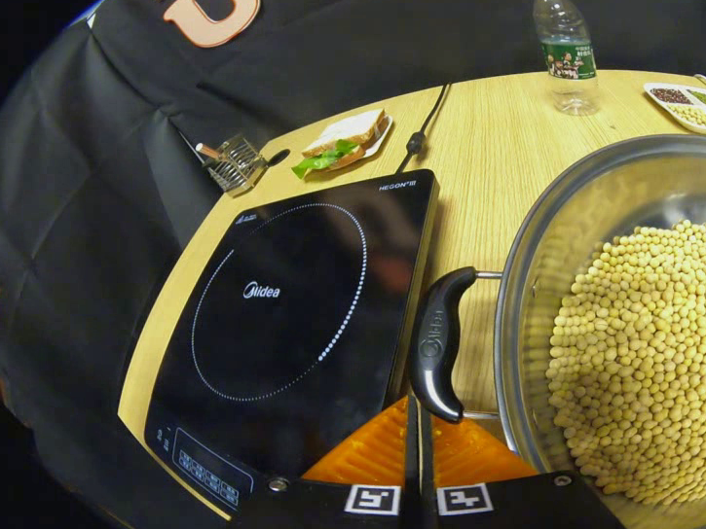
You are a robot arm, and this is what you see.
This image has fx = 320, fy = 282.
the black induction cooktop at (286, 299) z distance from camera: 8.8 inches.
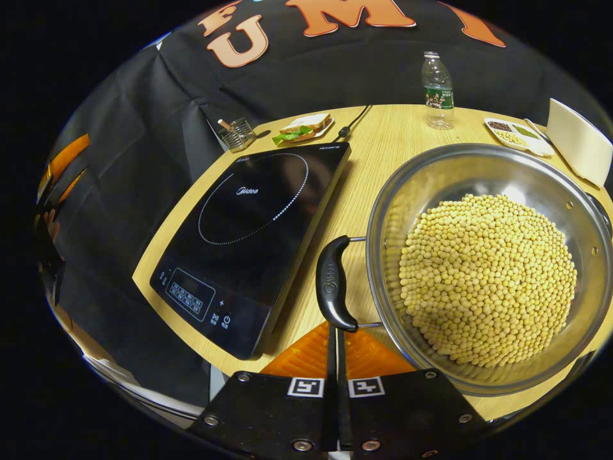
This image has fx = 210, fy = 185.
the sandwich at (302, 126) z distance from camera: 16.0 inches.
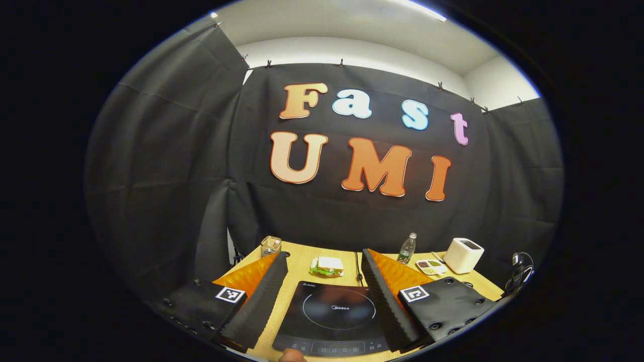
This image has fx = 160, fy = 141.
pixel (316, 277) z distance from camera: 19.0 inches.
